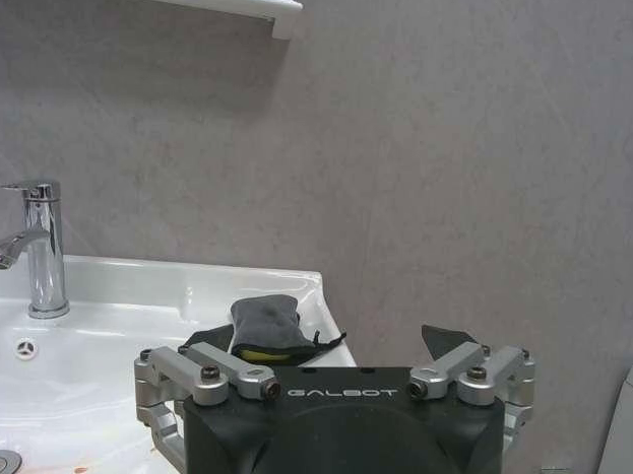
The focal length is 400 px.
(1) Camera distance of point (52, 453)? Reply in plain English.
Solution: About 462 mm.
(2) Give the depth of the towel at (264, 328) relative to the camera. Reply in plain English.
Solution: Approximately 505 mm.
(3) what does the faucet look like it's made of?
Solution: It looks like shiny chrome-plated metal.
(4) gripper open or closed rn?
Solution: It's open, with the two fingers spread well apart.
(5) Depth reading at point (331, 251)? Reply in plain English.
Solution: The camera is 688 mm from point (331, 251).
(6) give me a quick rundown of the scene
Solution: A white sink with a tap is on the left, against a plain grey wall, and a folded grey cloth with dark edging sits near the sink's right side. The robot's gripper fills the bottom of the frame, and part of a white fixture shows on the wall at the top.
